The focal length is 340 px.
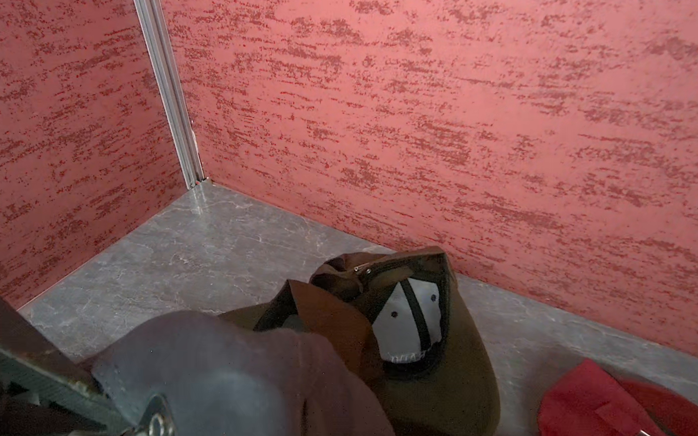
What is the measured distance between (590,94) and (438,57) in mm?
157

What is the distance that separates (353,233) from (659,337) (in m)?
0.43

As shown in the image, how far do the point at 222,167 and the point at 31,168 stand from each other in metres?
0.35

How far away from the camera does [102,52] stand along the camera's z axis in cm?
54.2

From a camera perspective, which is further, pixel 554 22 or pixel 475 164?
pixel 475 164

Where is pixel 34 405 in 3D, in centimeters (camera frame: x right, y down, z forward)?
(-12.3, 6.9, 11.3)

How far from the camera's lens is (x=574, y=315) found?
529 mm

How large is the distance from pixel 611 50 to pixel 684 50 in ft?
0.16

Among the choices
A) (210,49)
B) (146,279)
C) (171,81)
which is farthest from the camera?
(171,81)

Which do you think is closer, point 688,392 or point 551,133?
point 551,133

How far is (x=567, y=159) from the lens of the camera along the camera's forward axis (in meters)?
0.44

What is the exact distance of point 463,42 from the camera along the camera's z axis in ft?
1.37

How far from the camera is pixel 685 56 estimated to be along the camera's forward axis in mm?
355

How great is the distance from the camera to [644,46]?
36.0 cm

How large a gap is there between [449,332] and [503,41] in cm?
29.7

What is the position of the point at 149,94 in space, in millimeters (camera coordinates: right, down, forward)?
(-410, -236, 644)

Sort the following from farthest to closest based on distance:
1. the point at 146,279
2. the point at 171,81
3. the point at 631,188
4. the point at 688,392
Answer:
the point at 171,81, the point at 146,279, the point at 688,392, the point at 631,188

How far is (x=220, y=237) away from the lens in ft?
2.03

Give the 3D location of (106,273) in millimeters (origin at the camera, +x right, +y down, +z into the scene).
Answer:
(-425, 92, 532)

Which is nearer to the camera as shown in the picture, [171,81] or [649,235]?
[649,235]

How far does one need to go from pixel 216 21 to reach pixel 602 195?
59.5 cm

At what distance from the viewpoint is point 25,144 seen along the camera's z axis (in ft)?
1.54

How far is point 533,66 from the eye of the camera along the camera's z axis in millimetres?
403
